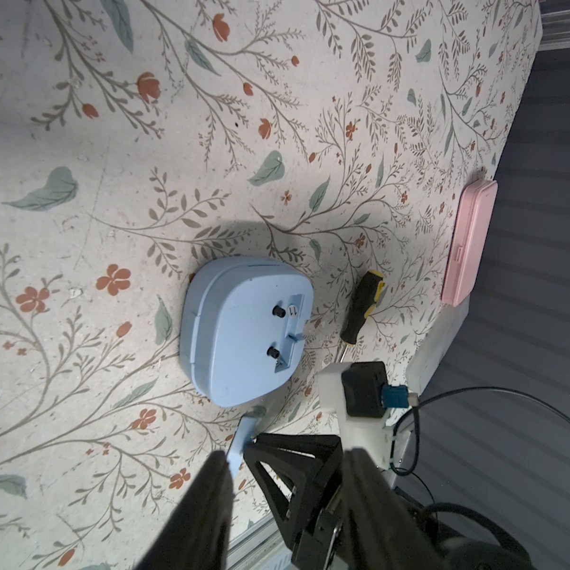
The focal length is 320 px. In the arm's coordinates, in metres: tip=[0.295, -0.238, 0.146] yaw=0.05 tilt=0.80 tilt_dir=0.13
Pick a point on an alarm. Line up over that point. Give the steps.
Alarm: pixel (242, 335)
Where the gripper would land: (116, 313)
Error right in the picture ≈ 0.056 m
Error up in the picture ≈ -0.022 m
Picture right, in the arm's axes = (cos(yaw), sin(yaw)) = (cos(0.05), sin(0.05)) = (0.999, 0.050)
Picture up, in the arm's axes = (-sin(yaw), cos(yaw)) = (-0.050, 0.999)
Move = error right × picture right + error up × picture up = 0.056 × (0.999, 0.050) + (-0.022) × (-0.050, 0.999) = (0.057, -0.019) m
Goal = tip + move = (0.295, -0.238) + (0.057, -0.019) = (0.352, -0.257) m
Distance to move = √(0.057² + (-0.019)²) = 0.060 m
Lined up to begin with (within 0.02 m)? 0.060 ≥ 0.02, so no
